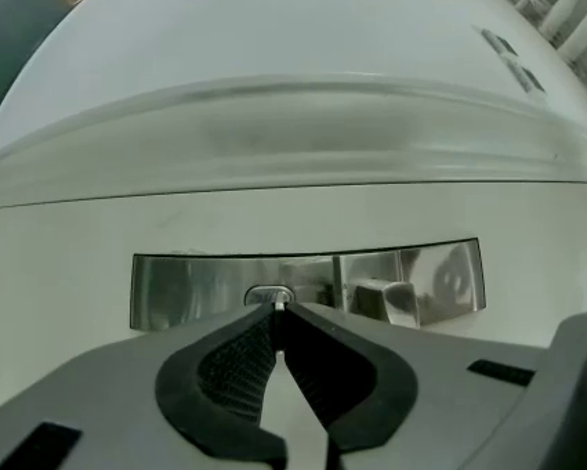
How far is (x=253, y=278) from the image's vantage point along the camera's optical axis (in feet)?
0.529

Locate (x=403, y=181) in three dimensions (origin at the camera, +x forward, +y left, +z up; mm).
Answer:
(184, -107, 48)

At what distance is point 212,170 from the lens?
172 mm

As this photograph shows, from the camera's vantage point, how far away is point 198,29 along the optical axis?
17.9cm

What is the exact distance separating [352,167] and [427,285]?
4.74 inches

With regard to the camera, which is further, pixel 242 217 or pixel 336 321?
pixel 242 217

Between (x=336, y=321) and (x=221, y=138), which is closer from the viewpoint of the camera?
(x=336, y=321)

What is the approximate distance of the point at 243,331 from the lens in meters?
0.080

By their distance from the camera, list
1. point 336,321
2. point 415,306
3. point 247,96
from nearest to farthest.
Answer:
point 336,321 → point 415,306 → point 247,96

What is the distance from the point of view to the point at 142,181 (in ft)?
0.558

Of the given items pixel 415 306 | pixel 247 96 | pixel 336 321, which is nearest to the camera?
pixel 336 321

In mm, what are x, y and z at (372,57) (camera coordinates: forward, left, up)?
(181, -96, 199)

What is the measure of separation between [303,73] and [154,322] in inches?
10.77

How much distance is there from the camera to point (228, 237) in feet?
0.554

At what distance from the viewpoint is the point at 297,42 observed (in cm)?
18.0

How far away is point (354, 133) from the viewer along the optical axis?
174 millimetres

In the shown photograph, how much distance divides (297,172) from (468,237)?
18.0 cm

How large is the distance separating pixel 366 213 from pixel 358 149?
5.9 centimetres

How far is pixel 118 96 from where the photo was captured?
0.171 metres

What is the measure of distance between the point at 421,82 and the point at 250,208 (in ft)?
0.763

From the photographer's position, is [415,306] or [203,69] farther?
[203,69]

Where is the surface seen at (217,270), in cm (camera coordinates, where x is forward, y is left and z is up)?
(16.1, 6.0, -2.9)

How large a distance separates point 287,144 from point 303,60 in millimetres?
107
